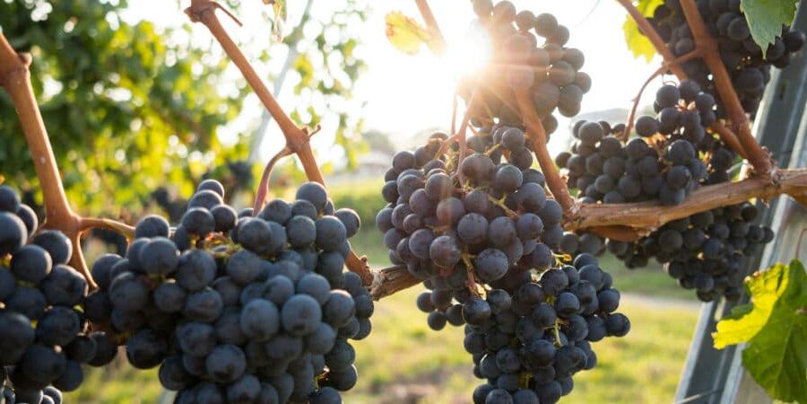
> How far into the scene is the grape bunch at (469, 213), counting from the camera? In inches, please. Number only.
18.2
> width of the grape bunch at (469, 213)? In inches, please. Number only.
3.1
